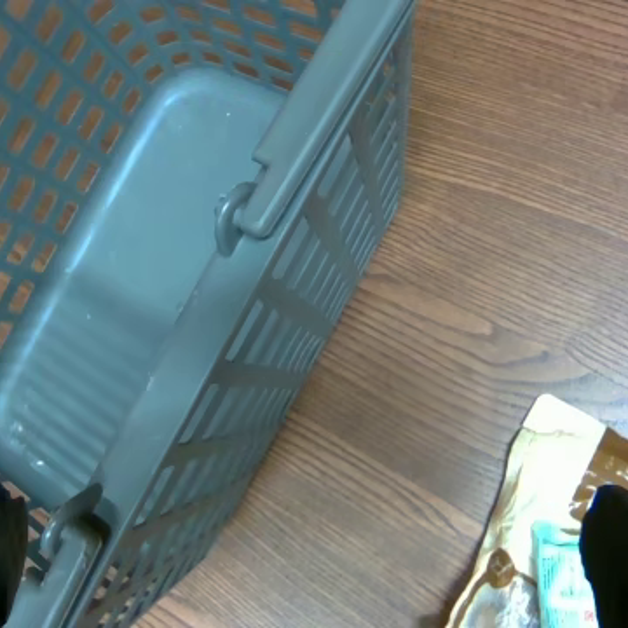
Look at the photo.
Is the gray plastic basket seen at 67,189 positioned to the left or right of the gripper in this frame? left
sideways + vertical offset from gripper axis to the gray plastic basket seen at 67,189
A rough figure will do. left: 0.17 m, then down: 0.03 m
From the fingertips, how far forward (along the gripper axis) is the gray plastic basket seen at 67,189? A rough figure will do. 0.36 m
